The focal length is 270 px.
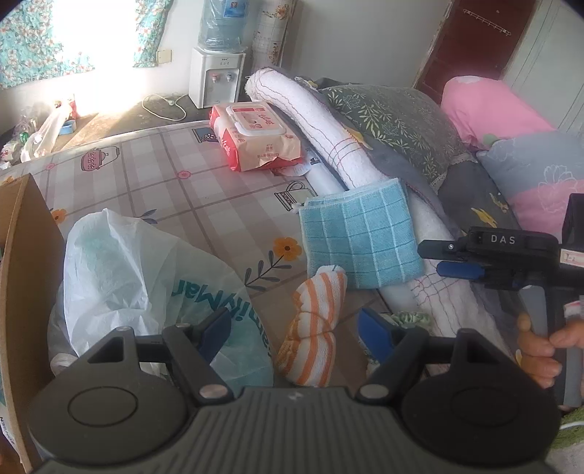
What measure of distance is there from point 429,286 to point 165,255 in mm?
279

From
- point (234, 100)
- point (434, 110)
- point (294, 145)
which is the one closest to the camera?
point (294, 145)

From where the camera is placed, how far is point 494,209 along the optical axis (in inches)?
20.77

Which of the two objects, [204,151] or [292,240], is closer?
[292,240]

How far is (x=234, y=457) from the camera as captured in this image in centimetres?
3.9

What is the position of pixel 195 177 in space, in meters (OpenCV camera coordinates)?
(-0.149, -0.107, 0.376)

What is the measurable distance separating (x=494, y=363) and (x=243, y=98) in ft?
5.961

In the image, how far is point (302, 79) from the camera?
444 millimetres

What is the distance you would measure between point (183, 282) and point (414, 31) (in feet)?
8.949

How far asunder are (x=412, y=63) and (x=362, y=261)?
2.686 m

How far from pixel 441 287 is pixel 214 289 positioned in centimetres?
25.1

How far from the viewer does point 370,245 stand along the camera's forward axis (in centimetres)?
33.3

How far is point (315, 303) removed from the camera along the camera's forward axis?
0.772 feet

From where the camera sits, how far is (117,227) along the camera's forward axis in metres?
0.168

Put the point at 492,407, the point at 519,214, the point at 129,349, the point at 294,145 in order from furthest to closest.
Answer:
the point at 519,214
the point at 294,145
the point at 129,349
the point at 492,407

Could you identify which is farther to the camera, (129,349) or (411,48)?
(411,48)

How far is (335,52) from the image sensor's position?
1636 mm

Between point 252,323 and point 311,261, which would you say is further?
point 311,261

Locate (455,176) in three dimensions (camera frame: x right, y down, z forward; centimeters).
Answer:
(36.9, -16.9, 53.7)

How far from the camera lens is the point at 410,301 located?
1.006ft

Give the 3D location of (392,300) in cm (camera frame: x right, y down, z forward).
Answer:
(12.2, 6.5, 32.4)

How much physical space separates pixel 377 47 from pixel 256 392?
248.6 centimetres

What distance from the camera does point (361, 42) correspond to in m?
1.631
